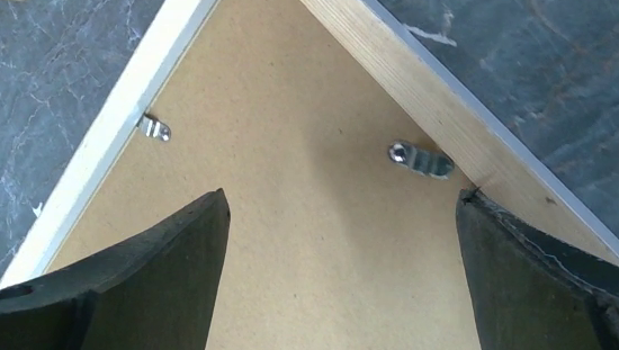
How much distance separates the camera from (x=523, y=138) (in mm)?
151

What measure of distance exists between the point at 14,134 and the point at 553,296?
0.31 meters

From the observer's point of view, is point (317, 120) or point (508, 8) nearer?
point (508, 8)

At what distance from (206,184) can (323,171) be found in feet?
0.18

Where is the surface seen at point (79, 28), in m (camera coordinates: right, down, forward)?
(-0.118, -0.076, 0.255)

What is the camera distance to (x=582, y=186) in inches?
5.68

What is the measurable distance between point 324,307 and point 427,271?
0.04 m

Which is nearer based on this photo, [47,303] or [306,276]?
[47,303]

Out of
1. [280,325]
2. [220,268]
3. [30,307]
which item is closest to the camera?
[30,307]

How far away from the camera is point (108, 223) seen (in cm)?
24.7

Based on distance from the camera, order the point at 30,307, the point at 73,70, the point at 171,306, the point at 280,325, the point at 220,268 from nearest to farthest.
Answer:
1. the point at 30,307
2. the point at 171,306
3. the point at 220,268
4. the point at 280,325
5. the point at 73,70

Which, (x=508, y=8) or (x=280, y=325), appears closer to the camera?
(x=508, y=8)

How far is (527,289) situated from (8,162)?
12.17 inches

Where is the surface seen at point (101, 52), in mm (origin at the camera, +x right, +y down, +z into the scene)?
(-104, -62, 249)

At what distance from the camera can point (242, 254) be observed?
8.21 inches

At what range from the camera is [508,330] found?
101 mm

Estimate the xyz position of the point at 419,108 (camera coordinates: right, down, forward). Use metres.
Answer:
(0.037, -0.022, 0.159)

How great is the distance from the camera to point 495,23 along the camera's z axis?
15.0 cm

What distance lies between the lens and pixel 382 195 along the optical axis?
0.18m

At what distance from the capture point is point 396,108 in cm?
16.7

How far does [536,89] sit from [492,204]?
0.05 meters

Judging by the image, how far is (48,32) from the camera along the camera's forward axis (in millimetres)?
269

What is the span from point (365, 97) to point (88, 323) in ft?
0.41
